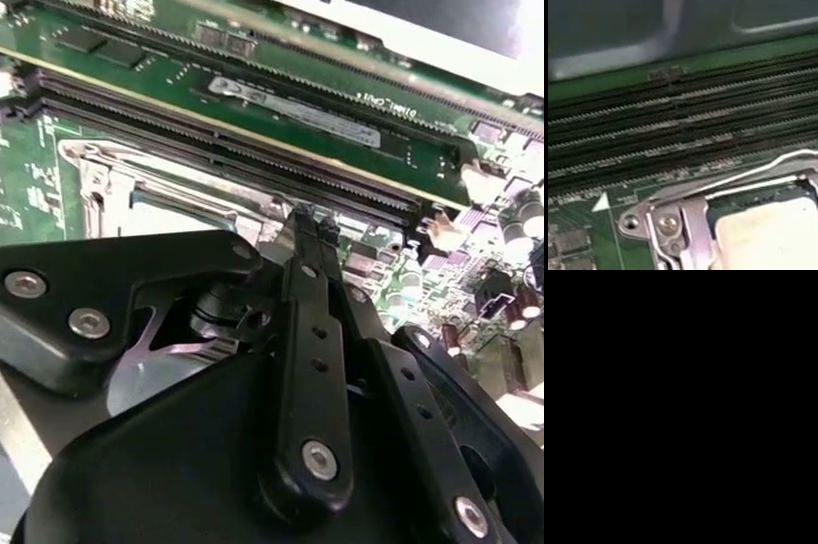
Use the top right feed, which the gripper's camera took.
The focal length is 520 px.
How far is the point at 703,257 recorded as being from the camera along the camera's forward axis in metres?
0.178

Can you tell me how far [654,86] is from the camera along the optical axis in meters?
0.206

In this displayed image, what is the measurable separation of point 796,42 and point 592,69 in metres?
0.086

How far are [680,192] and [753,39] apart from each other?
74 millimetres

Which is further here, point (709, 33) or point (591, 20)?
point (709, 33)

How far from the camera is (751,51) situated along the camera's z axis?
220 mm

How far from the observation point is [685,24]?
0.201 metres

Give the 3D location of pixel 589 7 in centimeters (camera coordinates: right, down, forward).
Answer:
(-3.2, -4.3, 17.9)

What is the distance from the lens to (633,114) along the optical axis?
201 mm

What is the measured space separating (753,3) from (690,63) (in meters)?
0.034

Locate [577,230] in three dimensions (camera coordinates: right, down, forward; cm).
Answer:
(-3.7, 3.3, 17.8)

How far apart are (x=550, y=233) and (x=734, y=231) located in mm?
66

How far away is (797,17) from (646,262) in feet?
0.379

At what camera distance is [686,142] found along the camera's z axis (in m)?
0.201

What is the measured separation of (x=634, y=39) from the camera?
20.4 cm

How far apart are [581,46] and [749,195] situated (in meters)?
0.085

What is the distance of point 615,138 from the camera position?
197mm

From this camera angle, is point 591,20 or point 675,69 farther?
point 675,69

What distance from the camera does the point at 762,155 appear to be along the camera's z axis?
0.202 metres

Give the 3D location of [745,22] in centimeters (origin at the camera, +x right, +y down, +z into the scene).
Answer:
(2.4, -4.4, 21.1)
